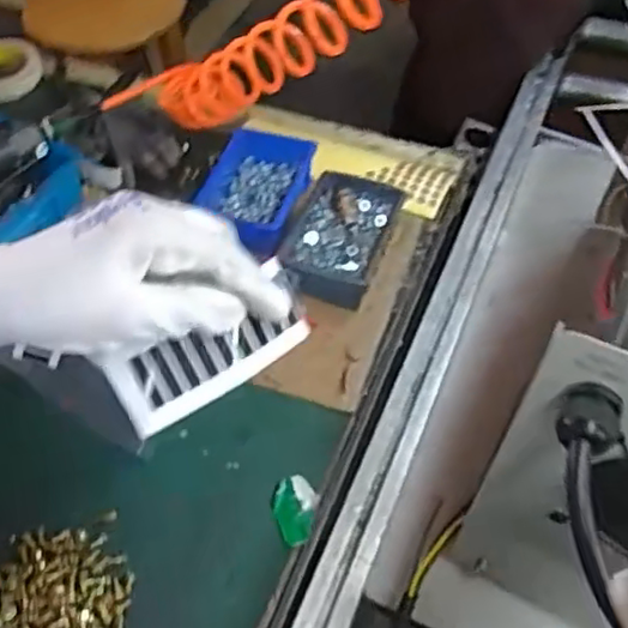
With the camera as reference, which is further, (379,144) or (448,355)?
(379,144)

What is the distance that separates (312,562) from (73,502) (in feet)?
0.680

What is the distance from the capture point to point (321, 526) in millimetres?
636

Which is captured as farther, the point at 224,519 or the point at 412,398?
the point at 412,398

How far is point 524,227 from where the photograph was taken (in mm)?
880

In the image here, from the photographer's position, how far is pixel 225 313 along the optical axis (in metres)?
0.347

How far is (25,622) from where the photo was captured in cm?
55.9

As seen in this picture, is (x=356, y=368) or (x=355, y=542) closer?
(x=355, y=542)

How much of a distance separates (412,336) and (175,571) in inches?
12.94

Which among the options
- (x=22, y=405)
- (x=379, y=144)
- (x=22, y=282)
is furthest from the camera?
(x=379, y=144)

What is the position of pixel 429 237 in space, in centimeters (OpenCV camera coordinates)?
(12.3, -8.4, 84.5)

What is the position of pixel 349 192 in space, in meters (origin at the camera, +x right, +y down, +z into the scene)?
(0.035, -0.130, 0.804)

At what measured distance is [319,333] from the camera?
2.414ft

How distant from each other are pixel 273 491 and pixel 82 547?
0.543 ft

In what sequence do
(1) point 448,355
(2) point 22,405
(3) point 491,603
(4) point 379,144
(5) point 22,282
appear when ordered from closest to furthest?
(5) point 22,282 < (3) point 491,603 < (2) point 22,405 < (1) point 448,355 < (4) point 379,144

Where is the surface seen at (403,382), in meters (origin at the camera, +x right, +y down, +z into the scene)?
(0.082, 0.065, 0.739)

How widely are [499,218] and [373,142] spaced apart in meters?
0.177

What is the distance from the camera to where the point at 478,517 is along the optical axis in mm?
626

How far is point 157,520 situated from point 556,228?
0.542 meters

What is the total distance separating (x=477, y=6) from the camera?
1.063 meters

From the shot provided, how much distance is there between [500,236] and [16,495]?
58.3 cm

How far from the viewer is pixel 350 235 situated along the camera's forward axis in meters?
0.787

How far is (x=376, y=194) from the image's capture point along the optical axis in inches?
32.36
